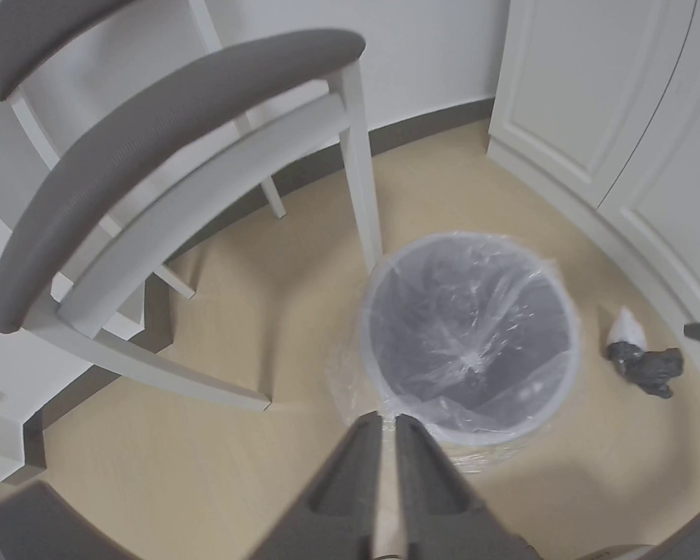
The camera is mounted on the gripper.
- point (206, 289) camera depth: 24.7 in.
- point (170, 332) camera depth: 22.5 in.
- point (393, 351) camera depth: 10.4 in.
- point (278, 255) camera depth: 25.1 in.
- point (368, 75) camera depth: 23.5 in.
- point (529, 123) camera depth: 19.9 in.
